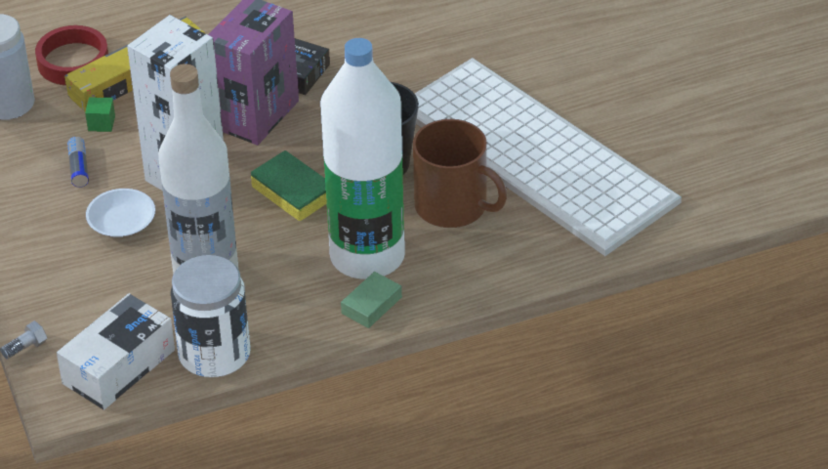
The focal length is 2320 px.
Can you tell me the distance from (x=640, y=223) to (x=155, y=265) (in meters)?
0.569

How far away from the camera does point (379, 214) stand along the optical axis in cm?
261.3

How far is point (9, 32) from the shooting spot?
281.9cm

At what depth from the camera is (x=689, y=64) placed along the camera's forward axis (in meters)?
2.946

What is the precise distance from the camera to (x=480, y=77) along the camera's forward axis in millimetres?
2909

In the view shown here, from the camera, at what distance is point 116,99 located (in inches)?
114.85

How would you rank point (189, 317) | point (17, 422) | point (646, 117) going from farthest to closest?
point (17, 422), point (646, 117), point (189, 317)

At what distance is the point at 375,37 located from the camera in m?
2.996

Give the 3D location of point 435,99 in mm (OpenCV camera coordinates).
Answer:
(27, -168, 2881)

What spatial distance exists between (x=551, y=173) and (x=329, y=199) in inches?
11.97

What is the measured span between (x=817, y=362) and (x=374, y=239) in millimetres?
1284

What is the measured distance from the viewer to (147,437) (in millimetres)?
3613

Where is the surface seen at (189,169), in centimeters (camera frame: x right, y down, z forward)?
(-24.5, -7.1, 253.5)

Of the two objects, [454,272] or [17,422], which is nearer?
[454,272]

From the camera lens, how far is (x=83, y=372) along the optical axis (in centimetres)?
252.1

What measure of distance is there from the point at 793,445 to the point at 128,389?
1.368 metres

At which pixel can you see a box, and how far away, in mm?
[115, 351], 2534 mm

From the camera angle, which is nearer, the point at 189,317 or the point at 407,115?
the point at 189,317
